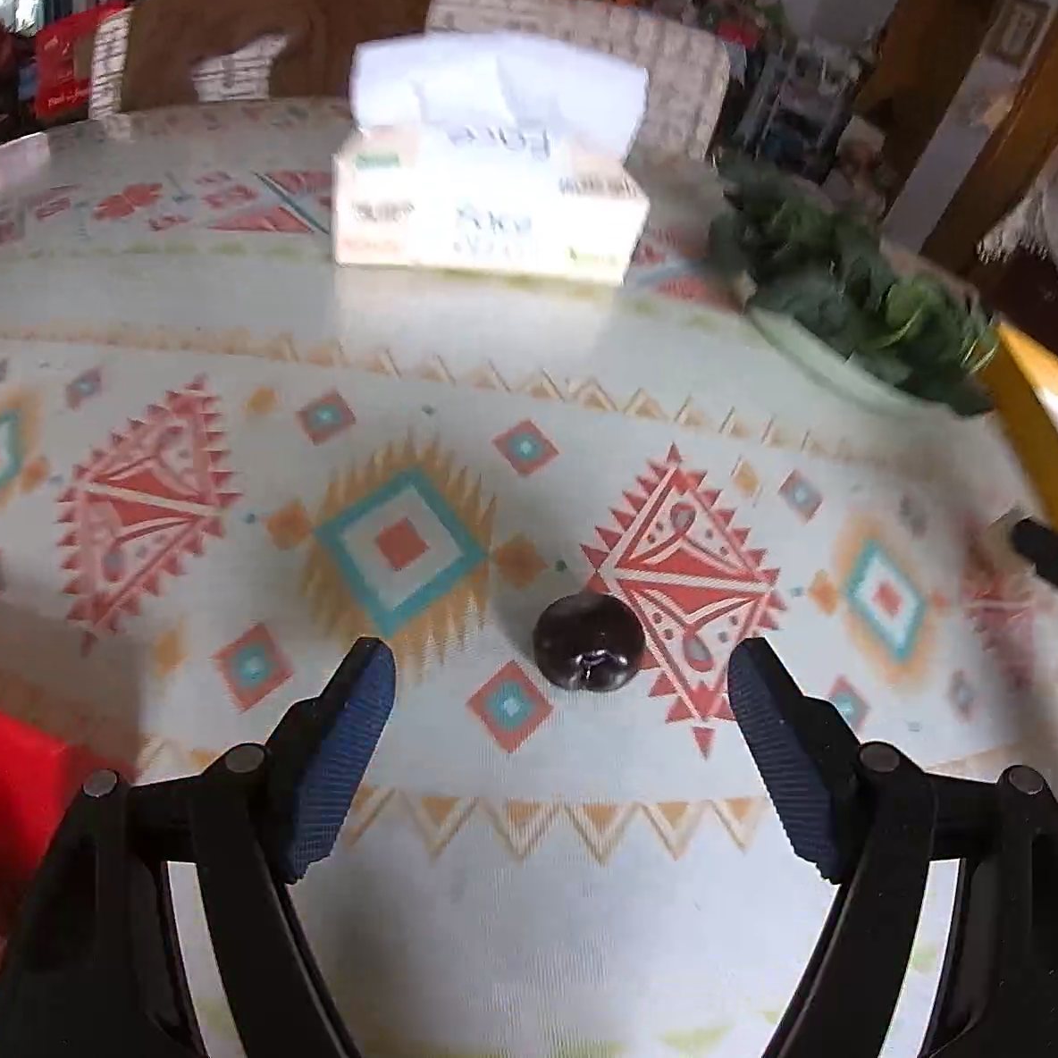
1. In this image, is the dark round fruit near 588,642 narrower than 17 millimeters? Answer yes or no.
no
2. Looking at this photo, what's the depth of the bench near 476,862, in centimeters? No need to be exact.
11 centimeters
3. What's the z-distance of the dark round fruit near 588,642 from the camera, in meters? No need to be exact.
0.13 meters
